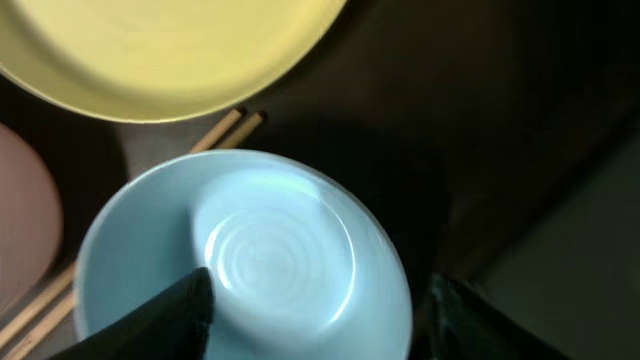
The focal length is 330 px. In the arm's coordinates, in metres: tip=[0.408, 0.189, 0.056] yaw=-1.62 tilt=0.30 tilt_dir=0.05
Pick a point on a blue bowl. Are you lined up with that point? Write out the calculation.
Blue bowl: at (270, 240)
Going straight down, the gripper lands at: (320, 241)
Error right in the image ≈ -0.023 m
Error up in the image ≈ -0.001 m
Image right, in the arm's axes = (cos(yaw), sin(yaw)) = (cos(-1.62), sin(-1.62)) = (-0.049, -0.999)
Image up, in the arm's axes = (-sin(yaw), cos(yaw)) = (0.999, -0.049)
Move = error right × image right + error up × image up = -0.023 × (-0.049, -0.999) + (-0.001) × (0.999, -0.049) = (0.000, 0.023) m
Goal = tip + move = (0.408, 0.189) + (0.000, 0.023) = (0.408, 0.212) m
Length of the move = √(0.000² + 0.023²) = 0.023 m
Lined up (within 0.02 m)? 0.023 ≥ 0.02, so no
